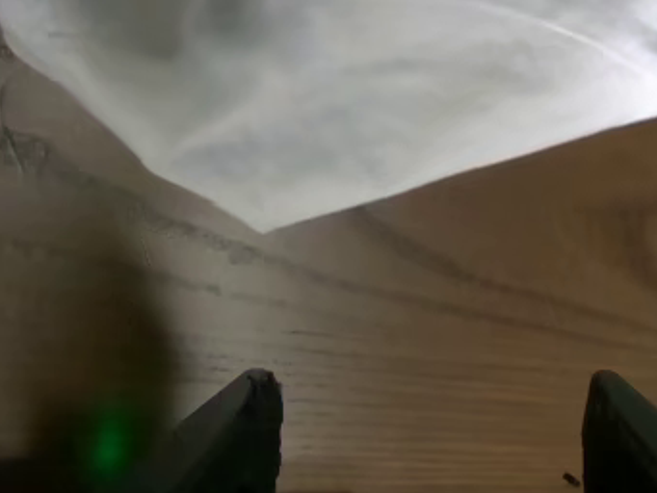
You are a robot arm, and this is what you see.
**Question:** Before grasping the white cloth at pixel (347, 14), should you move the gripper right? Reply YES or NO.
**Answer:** NO

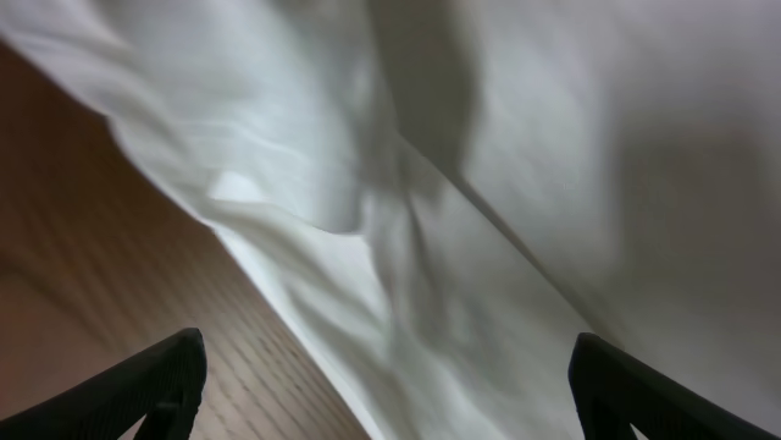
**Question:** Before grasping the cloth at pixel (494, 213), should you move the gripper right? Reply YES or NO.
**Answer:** YES

